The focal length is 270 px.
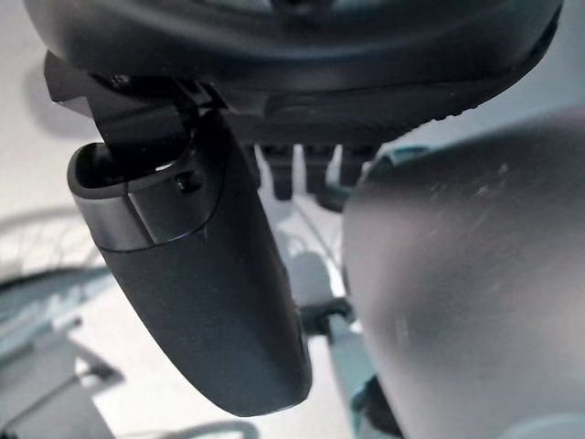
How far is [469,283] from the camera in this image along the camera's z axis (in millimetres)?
84

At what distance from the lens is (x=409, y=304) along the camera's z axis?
9.6cm

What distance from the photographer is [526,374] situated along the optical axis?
71mm

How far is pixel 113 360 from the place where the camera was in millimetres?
601

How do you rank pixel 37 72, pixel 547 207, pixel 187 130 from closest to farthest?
pixel 187 130
pixel 547 207
pixel 37 72

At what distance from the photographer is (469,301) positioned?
8.3 centimetres

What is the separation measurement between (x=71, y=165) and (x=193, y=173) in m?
0.027

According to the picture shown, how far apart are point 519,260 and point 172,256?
9.3cm

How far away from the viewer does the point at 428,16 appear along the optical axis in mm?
41

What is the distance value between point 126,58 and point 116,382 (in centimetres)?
75.7

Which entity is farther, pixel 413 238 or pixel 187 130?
pixel 413 238

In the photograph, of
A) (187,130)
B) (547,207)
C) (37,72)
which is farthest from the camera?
(37,72)

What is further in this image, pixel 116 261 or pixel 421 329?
pixel 421 329

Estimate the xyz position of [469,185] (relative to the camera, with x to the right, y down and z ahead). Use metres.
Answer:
(0.061, -0.014, 0.095)

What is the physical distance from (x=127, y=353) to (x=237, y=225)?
697 mm

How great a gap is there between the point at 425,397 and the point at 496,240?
54 millimetres

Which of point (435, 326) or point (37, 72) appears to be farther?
point (37, 72)

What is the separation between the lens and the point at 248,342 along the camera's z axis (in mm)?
81

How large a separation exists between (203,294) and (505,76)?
0.078 metres

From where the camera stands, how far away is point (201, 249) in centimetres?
6.2

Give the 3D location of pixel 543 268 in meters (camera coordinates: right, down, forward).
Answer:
(0.068, 0.011, 0.074)

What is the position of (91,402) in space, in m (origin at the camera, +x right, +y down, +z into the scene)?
(-0.436, 0.385, 0.599)

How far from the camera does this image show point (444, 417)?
0.084 metres
